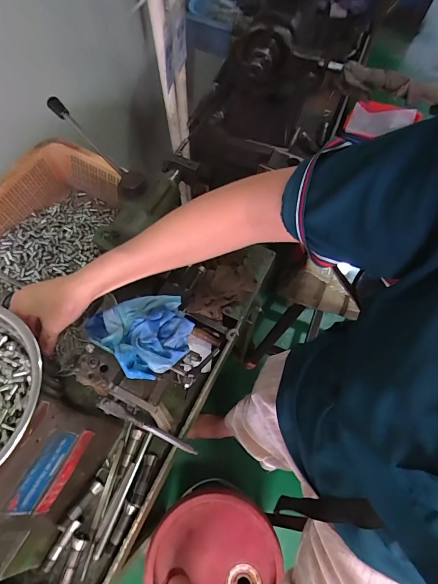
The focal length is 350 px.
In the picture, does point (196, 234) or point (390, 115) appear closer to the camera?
point (196, 234)

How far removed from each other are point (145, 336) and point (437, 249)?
0.324m

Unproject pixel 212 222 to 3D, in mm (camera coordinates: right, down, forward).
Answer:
(-7, -70, 353)

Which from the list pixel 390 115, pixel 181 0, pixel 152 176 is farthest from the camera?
pixel 390 115

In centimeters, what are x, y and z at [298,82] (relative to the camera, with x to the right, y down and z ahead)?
(16.5, -43.7, 72.5)

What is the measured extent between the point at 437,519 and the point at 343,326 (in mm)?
272

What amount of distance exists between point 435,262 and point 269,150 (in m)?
0.711

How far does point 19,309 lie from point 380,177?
1.243 feet

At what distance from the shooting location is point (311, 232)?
30.4 centimetres

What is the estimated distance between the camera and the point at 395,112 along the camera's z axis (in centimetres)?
169.8

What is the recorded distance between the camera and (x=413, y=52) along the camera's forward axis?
1979mm

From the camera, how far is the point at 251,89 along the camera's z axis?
2.369ft

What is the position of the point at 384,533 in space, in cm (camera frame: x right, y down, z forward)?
(16.2, 23.6, 34.0)

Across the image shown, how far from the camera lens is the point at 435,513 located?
23.4 cm

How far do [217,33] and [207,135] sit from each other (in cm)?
31.9

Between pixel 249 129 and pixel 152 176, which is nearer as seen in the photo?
pixel 249 129

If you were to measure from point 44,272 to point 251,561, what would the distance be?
2.574ft

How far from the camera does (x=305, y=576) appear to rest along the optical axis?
1.523 feet

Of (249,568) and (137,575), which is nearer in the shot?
(249,568)

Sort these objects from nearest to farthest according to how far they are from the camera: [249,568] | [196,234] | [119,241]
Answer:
[196,234] < [119,241] < [249,568]

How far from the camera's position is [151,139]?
134.4 cm

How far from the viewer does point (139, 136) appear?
1.328m

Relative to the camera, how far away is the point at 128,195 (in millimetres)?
492
